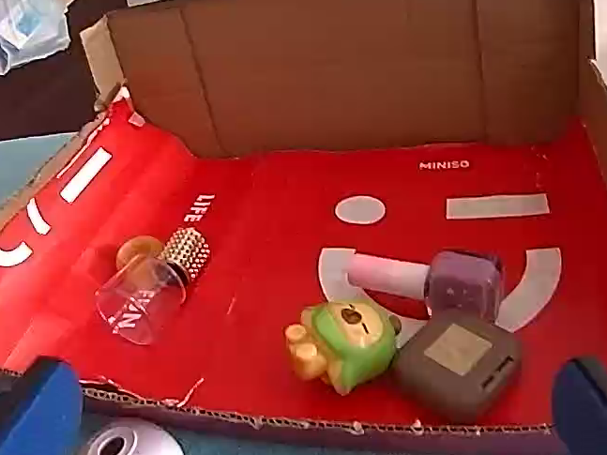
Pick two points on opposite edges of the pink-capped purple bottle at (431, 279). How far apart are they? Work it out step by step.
True size ~ 7.9 cm
Opposite edges: (347, 269), (504, 289)
Size in pixels = sqrt((504 - 347)**2 + (289 - 269)**2) = 158 px
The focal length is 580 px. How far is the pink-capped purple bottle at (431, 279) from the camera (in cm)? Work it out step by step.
Depth = focal length * true size / size in pixels = 580 * 7.9 / 158 = 29.0 cm
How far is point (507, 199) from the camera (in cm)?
35.6
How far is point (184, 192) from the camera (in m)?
0.433
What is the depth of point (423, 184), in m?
0.389
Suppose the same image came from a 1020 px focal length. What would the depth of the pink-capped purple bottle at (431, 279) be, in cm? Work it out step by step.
Depth = focal length * true size / size in pixels = 1020 * 7.9 / 158 = 51.0 cm
